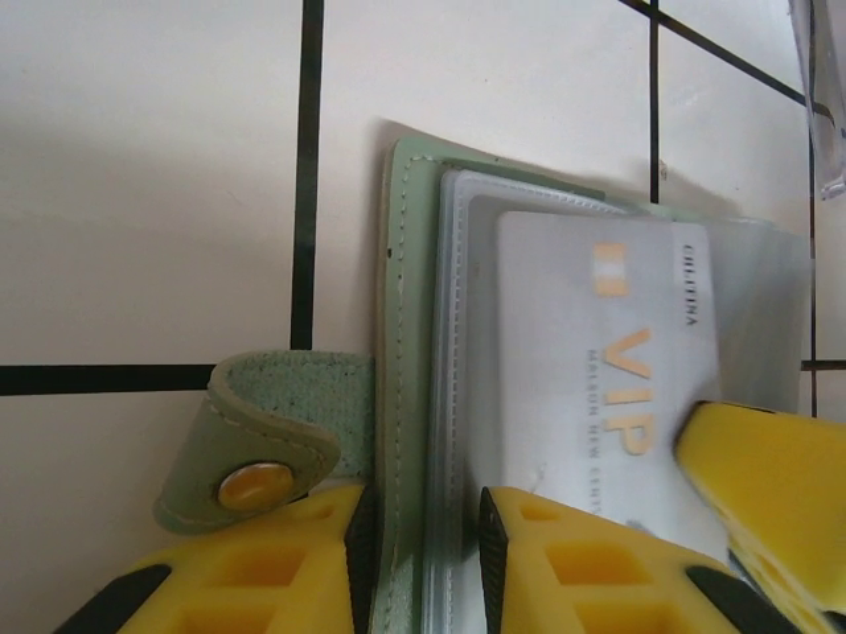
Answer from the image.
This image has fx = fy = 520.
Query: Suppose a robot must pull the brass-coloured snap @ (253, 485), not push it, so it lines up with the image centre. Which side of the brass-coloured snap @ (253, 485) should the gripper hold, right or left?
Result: right
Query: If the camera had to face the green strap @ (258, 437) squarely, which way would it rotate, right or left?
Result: left
